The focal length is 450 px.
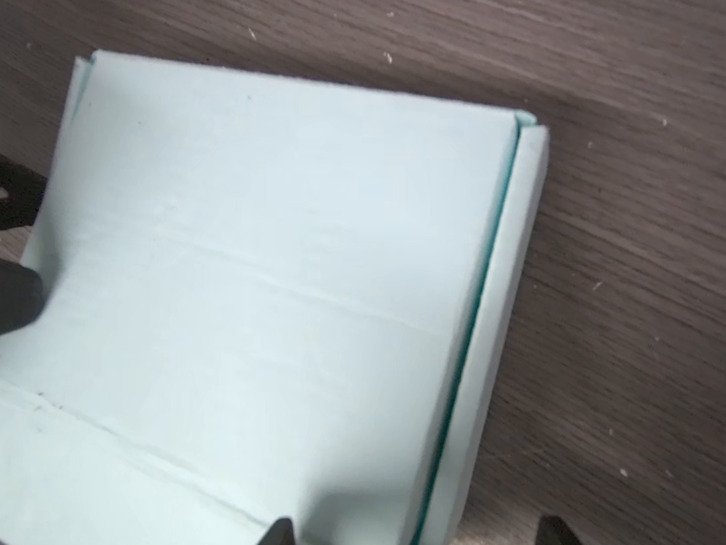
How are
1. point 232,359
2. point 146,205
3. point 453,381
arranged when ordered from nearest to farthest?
point 453,381 < point 232,359 < point 146,205

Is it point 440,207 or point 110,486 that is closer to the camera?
point 440,207

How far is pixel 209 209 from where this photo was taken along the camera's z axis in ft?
0.43

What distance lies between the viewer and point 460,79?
0.494 ft

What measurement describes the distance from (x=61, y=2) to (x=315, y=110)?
0.19 metres

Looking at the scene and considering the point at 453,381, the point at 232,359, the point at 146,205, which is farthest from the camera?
the point at 146,205

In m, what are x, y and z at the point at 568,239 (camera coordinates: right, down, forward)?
(0.064, -0.009, 0.131)

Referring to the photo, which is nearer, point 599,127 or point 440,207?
point 440,207

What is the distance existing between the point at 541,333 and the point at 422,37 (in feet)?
0.34

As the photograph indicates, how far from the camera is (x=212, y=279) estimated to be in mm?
125

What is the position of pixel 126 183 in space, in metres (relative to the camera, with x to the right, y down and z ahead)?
(-0.069, -0.025, 0.144)

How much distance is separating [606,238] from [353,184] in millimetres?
78

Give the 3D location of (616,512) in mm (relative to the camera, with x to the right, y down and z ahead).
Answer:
(73, 65, 119)

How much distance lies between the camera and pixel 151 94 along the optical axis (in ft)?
0.48

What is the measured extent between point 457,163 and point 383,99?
0.03m

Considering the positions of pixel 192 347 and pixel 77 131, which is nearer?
pixel 192 347

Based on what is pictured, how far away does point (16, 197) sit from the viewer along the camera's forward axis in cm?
19.8

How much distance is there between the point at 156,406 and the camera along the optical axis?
124 millimetres

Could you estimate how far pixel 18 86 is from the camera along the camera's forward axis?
0.802 ft

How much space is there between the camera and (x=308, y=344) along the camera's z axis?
110mm

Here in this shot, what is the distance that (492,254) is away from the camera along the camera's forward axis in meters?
0.10

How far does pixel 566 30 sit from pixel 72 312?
0.562 feet

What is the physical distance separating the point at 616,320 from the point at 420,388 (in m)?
0.07
